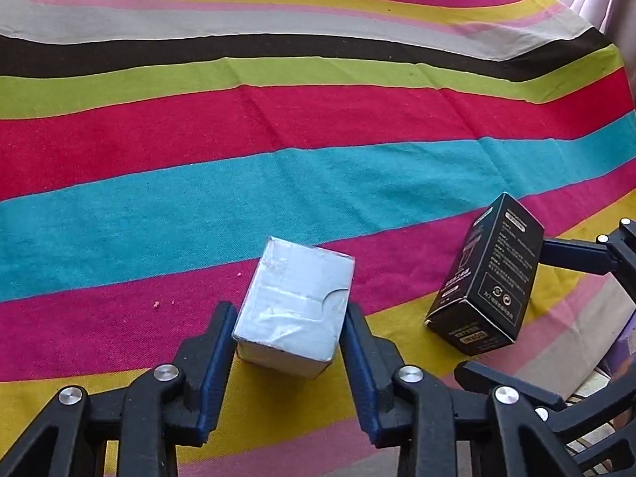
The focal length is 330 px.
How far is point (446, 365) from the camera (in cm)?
14.4
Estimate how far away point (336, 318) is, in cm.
10.1
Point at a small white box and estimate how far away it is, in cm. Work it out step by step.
Location: (296, 309)
Opposite edges: (246, 292), (342, 322)
Span in the image = √((342 - 246)² + (322 - 292)²) = 101 px
True span ≈ 3.2 cm
Distance = focal length × true span / span in the image = 330 × 3.2 / 101 = 10.5 cm
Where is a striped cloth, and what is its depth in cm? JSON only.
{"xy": [238, 131], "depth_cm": 19.6}
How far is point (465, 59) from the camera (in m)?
0.335
